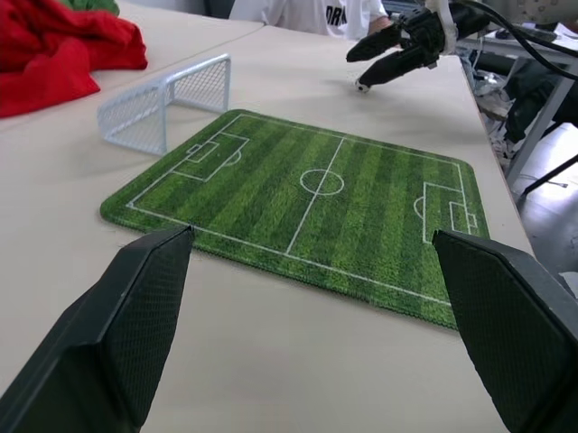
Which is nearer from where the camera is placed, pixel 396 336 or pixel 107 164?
pixel 396 336

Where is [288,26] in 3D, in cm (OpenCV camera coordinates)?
(0.0, -57.4, 105.7)

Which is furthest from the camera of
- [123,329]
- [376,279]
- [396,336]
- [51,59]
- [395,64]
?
[395,64]

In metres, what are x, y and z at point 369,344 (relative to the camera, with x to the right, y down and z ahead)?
(0.037, 0.057, 0.160)

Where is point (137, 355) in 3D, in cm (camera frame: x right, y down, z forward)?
(-2.8, 2.5, 6.5)

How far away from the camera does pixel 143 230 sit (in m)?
0.20

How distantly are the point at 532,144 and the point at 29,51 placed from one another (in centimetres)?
131.0

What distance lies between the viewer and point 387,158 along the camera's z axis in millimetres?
305

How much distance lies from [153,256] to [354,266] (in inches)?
5.46

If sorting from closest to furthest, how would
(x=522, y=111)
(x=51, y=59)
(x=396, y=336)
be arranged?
(x=396, y=336) < (x=51, y=59) < (x=522, y=111)

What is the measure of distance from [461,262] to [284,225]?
13.9 cm

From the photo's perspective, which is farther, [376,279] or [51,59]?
[51,59]

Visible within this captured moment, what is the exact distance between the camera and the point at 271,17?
43.21 inches

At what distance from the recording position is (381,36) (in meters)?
0.44

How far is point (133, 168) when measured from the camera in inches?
10.38

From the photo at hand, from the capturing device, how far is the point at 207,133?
0.31 m

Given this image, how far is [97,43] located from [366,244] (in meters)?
0.40

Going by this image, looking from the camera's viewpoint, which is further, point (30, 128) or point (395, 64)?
point (395, 64)

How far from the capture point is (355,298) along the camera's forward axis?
180mm

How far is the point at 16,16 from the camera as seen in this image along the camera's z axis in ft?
1.23

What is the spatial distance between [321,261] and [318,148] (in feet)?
0.46

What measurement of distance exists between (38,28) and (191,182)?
1.015ft

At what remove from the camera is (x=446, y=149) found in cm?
33.4
